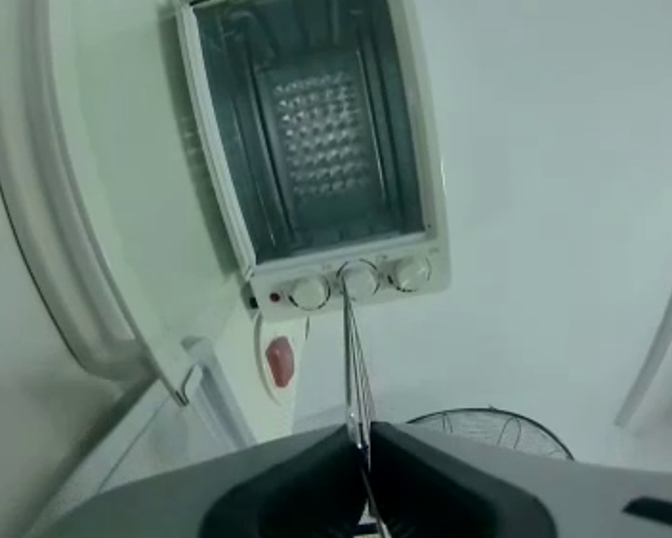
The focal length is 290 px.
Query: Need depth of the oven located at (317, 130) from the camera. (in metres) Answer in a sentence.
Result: The oven located at (317, 130) appears at a camera distance of 0.50 m.
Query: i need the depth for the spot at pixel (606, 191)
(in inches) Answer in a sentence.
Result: Measured from the camera, the spot at pixel (606, 191) is 22 in away.
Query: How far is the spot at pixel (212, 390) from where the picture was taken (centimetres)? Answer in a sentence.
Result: The z-distance from the camera to the spot at pixel (212, 390) is 23 cm.
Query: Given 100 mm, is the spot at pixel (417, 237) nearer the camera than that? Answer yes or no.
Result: no
